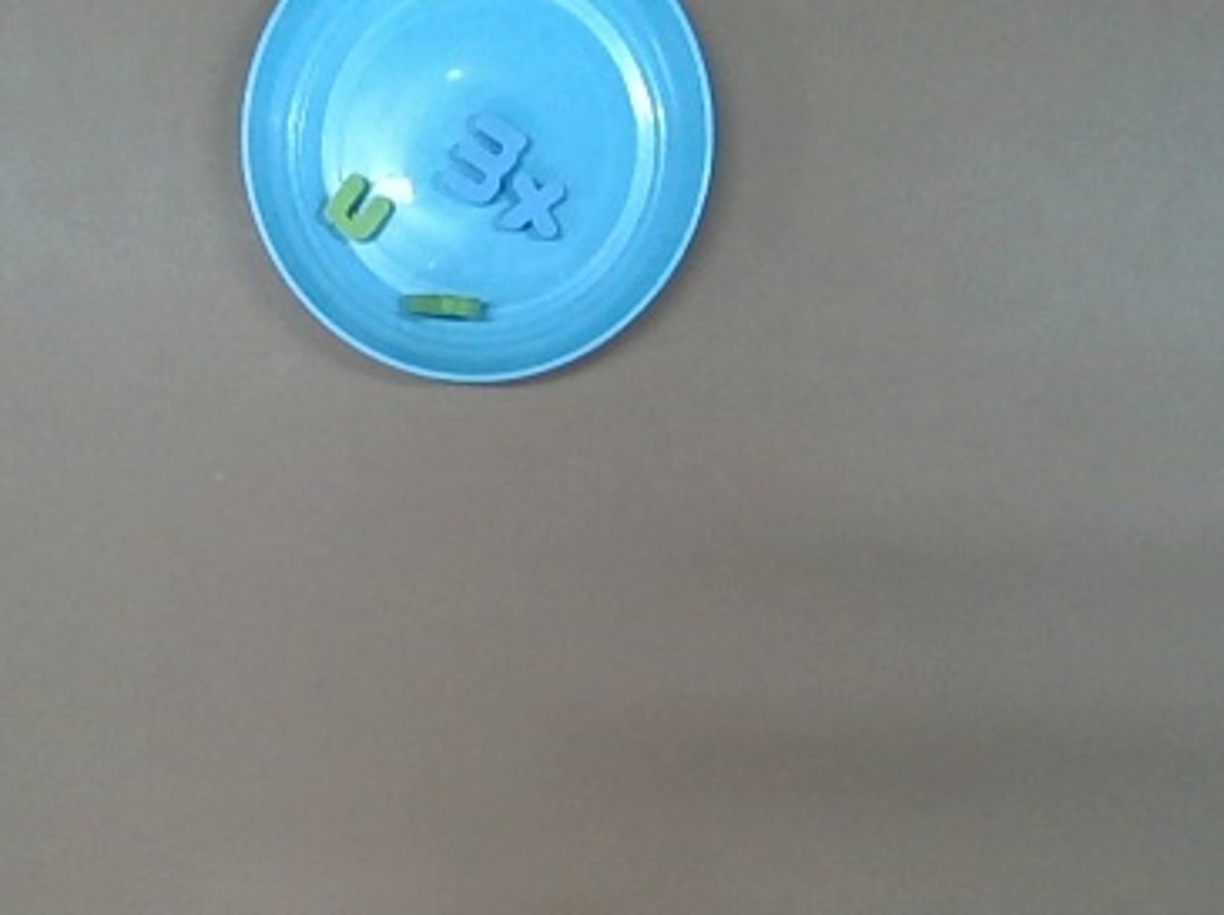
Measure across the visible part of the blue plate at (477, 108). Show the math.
Physical size ≈ 19.9 cm
Edges: (243, 134), (712, 134)
Apparent size = 712 − 243 = 469 px
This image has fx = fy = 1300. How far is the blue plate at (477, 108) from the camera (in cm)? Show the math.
Depth = focal length × physical size / apparent size = 1300 × 19.9 / 469 = 55.2 cm
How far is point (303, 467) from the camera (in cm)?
60.4
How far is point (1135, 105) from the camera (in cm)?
56.0
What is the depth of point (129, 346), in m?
0.59
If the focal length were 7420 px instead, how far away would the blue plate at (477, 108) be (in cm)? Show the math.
Depth = focal length × physical size / apparent size = 7420 × 19.9 / 469 = 314.8 cm
